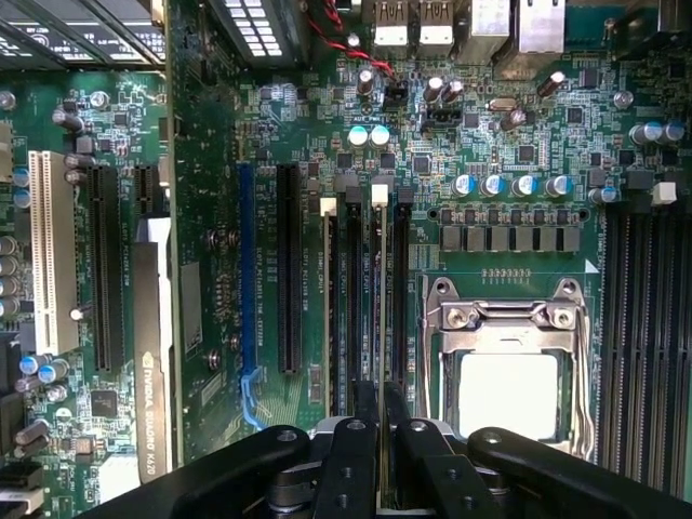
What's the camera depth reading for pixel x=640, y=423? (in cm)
19.0
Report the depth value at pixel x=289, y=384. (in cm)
19.4
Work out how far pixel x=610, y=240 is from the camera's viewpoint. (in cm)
18.5
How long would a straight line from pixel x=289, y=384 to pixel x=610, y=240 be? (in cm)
15.6
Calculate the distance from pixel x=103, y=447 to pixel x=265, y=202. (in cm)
13.7
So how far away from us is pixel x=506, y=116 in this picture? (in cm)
18.0
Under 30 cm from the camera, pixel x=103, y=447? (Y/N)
Y
